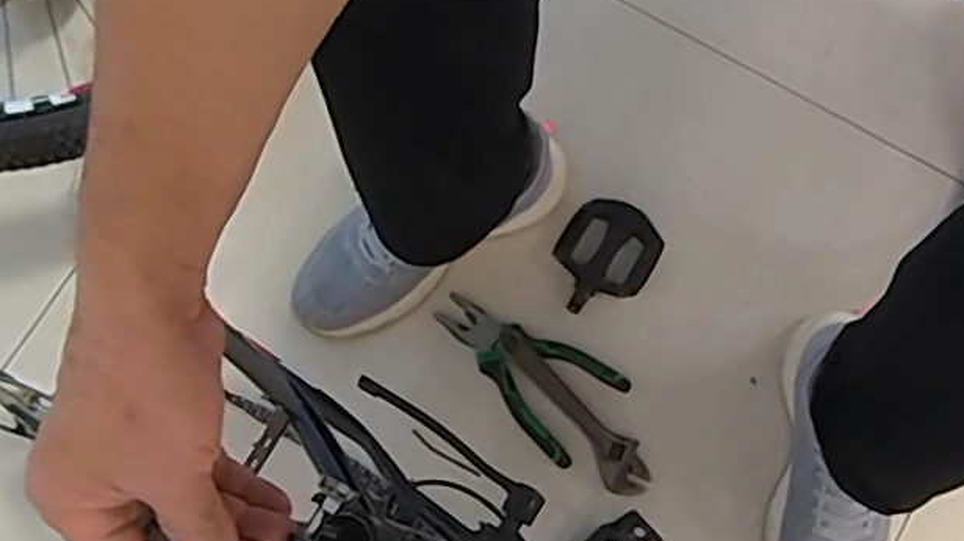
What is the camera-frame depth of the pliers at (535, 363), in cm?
81.8
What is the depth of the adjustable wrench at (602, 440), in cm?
81.3
